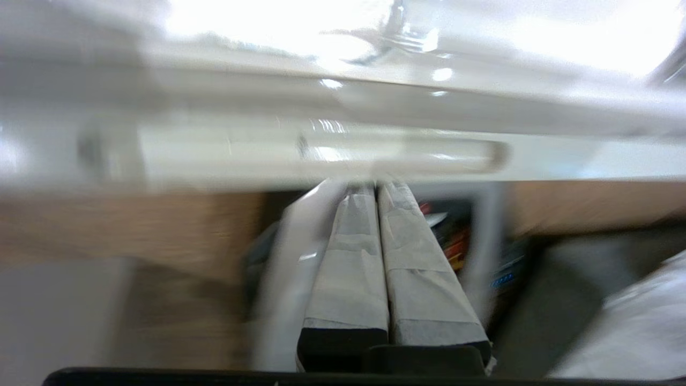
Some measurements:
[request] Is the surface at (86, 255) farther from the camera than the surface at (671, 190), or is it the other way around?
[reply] the surface at (671, 190)
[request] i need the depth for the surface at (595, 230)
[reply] 117.9 cm
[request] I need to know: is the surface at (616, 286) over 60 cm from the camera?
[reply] yes
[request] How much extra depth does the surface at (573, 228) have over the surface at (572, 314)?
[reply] 20.2 cm
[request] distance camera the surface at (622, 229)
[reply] 117.9 cm
